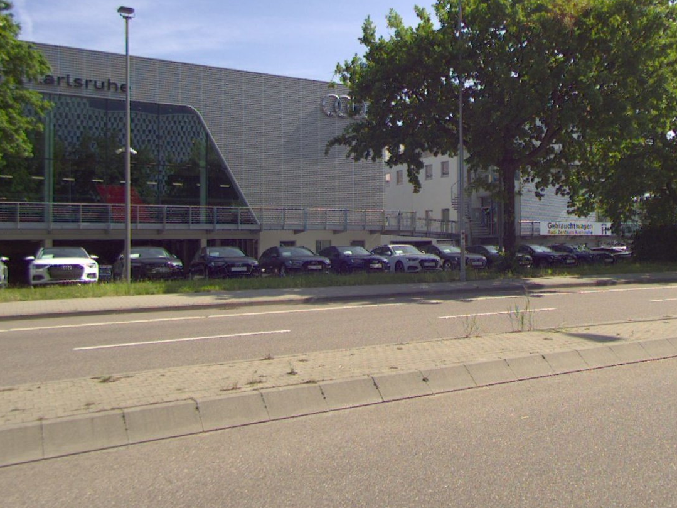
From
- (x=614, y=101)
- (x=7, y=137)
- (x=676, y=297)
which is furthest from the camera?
(x=614, y=101)

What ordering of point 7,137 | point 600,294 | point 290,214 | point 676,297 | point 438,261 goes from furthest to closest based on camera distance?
point 290,214 > point 438,261 > point 7,137 > point 600,294 > point 676,297

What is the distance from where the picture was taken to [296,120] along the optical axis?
39375mm

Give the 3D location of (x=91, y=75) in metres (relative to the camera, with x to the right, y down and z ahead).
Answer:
(-13.33, -9.31, 34.15)

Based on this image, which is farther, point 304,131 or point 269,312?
point 304,131

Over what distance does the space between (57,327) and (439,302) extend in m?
7.37

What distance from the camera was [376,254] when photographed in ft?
78.3

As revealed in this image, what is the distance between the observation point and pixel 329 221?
38745 mm

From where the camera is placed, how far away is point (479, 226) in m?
51.6

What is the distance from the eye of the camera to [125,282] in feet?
56.3

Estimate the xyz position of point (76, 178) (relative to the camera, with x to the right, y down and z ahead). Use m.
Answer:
(-31.70, -8.96, 77.45)

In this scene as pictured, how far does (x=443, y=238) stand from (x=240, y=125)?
2162 cm

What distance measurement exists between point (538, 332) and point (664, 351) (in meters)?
1.41

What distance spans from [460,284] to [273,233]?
2247 cm

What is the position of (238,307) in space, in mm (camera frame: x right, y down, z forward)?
(-2129, 1083, 13524)

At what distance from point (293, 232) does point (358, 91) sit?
1762 cm

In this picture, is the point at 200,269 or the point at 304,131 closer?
the point at 200,269

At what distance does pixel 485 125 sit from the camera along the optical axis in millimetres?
19730

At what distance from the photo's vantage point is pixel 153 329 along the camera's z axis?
10.1 metres

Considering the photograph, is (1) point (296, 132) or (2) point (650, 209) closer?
(2) point (650, 209)

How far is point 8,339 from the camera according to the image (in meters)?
9.34

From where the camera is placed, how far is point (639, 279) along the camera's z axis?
2029 centimetres

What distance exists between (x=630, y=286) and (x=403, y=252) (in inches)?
374
